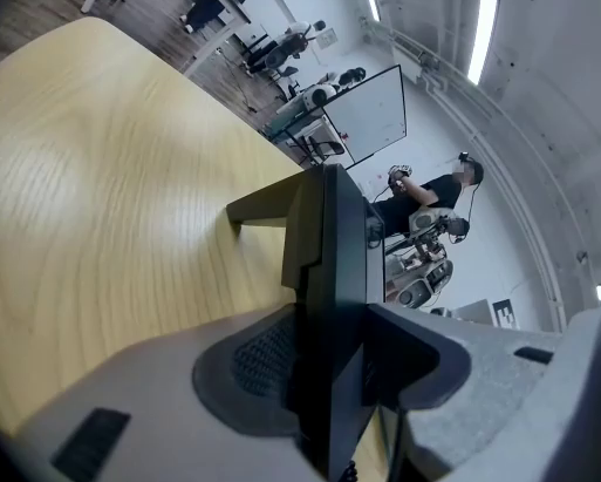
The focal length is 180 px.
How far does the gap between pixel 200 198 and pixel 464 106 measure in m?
3.956

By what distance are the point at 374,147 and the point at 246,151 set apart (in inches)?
95.87

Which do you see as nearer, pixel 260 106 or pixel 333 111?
pixel 333 111

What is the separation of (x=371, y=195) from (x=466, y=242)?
1.788 metres

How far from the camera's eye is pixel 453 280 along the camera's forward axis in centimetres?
217.2

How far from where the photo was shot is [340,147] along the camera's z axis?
2.570m

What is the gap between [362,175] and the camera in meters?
2.906

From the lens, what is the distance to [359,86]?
1218 mm

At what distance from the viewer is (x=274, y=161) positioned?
27.1cm

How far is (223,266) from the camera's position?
12.6cm

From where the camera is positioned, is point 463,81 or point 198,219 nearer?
point 198,219

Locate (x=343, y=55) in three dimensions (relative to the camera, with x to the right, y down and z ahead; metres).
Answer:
(0.946, -4.879, 3.129)

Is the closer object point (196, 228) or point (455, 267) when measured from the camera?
point (196, 228)

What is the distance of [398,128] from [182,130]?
8.444 feet

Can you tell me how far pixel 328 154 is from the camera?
9.016 feet

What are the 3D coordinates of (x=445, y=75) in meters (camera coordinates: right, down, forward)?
(2.456, -2.893, 1.658)

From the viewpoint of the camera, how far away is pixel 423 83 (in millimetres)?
2113

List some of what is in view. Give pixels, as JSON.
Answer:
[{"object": "telephone", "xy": [334, 264]}]
